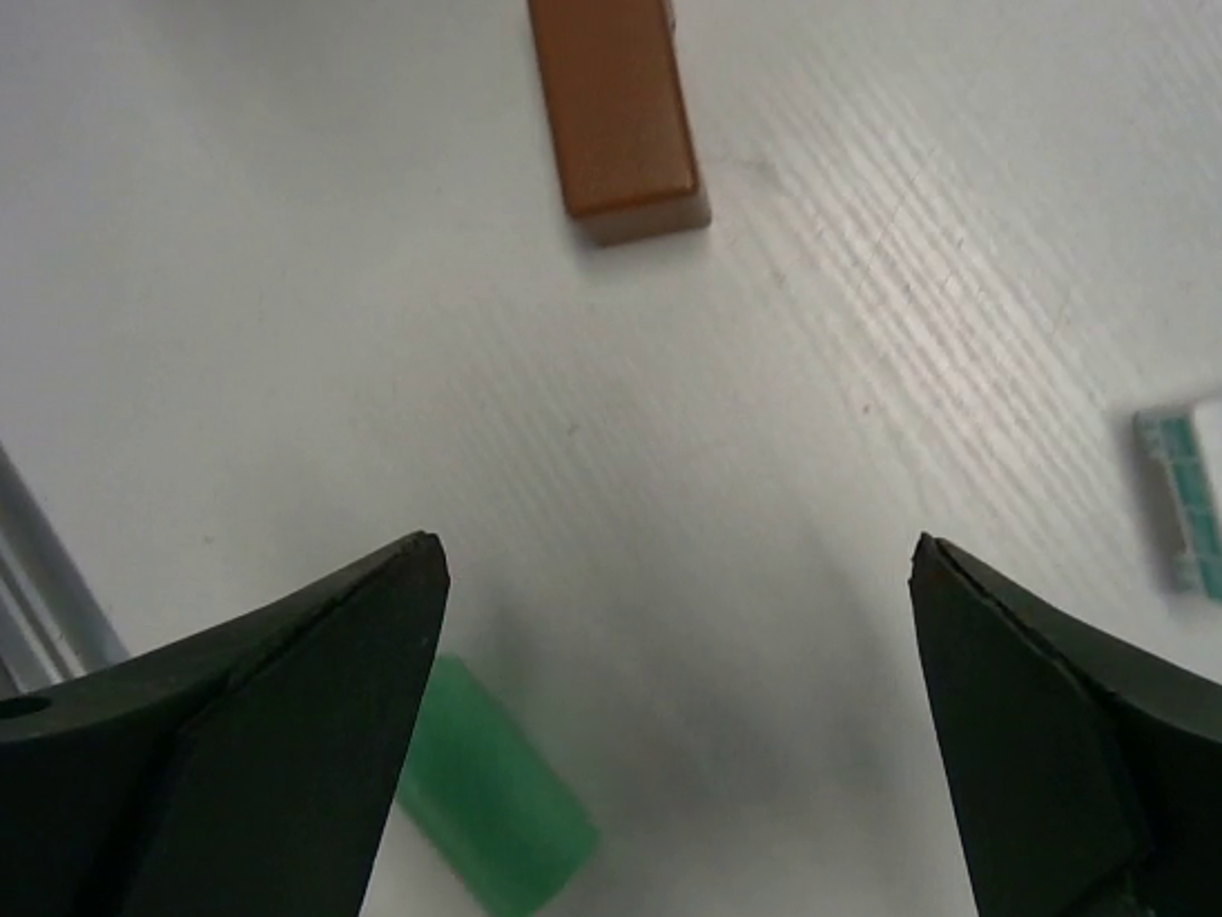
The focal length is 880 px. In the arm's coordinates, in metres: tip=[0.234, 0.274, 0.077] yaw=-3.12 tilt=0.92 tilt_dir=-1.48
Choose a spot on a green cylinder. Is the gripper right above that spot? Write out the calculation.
Green cylinder: at (513, 831)
Spot straight below the gripper: (713, 536)
Error right in the picture ~ -0.041 m
Error up in the picture ~ -0.064 m
Picture right, in the arm's axes = (cos(yaw), sin(yaw)) = (cos(-3.12), sin(-3.12)) = (-1.000, -0.022)
Picture up, in the arm's axes = (-sin(yaw), cos(yaw)) = (0.022, -1.000)
Move = error right * picture right + error up * picture up = -0.041 * (-1.000, -0.022) + (-0.064) * (0.022, -1.000) = (0.040, 0.065) m
New position = tip + move = (0.234, 0.274) + (0.040, 0.065) = (0.274, 0.339) m
Distance to move = sqrt(0.040**2 + 0.065**2) = 0.076 m
Lined up (within 0.02 m)? 0.076 >= 0.02, so no
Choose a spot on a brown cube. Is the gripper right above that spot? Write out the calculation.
Brown cube: at (603, 16)
Spot straight below the gripper: (713, 536)
Error right in the picture ~ -0.021 m
Error up in the picture ~ 0.111 m
Picture right, in the arm's axes = (cos(yaw), sin(yaw)) = (cos(-3.12), sin(-3.12)) = (-1.000, -0.022)
Picture up, in the arm's axes = (-sin(yaw), cos(yaw)) = (0.022, -1.000)
Move = error right * picture right + error up * picture up = -0.021 * (-1.000, -0.022) + 0.111 * (0.022, -1.000) = (0.023, -0.111) m
New position = tip + move = (0.234, 0.274) + (0.023, -0.111) = (0.257, 0.163) m
Distance to move = sqrt(0.023**2 + (-0.111)**2) = 0.113 m
Lined up (within 0.02 m)? 0.113 >= 0.02, so no
